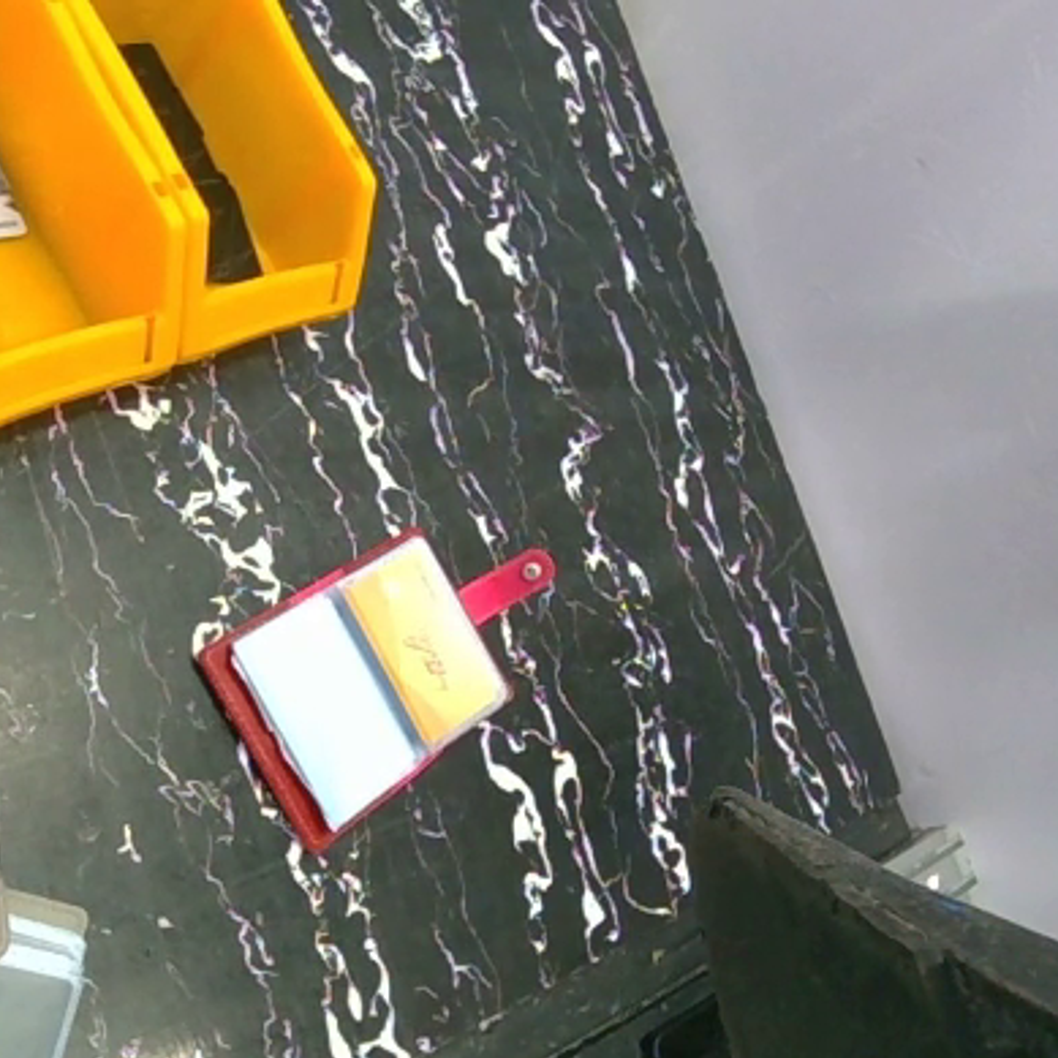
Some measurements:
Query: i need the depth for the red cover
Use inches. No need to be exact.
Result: roughly 25 inches
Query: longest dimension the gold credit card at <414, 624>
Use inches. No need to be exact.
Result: roughly 4 inches
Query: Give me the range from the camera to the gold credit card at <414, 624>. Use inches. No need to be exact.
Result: roughly 23 inches
